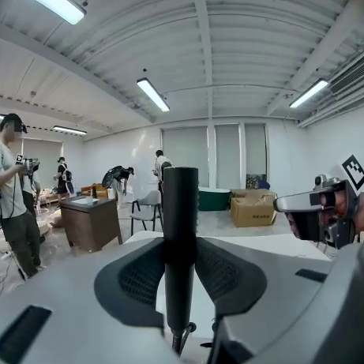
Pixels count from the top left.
In terms of depth, which comes first from the camera: the surface at 197,131 or the surface at 153,70?

the surface at 153,70

Between the surface at 141,148 and the surface at 96,225, which is nearer the lens?

the surface at 96,225

The surface at 153,70 and the surface at 125,217: distance?

about 3.24 meters

How far does the surface at 96,225 sit from the surface at 197,131?

about 3.66 meters

Need depth of the surface at 140,138 from the camera.

about 3.96 meters

From the camera's point of view, which is nearer: the surface at 125,217 or the surface at 104,153?

the surface at 125,217

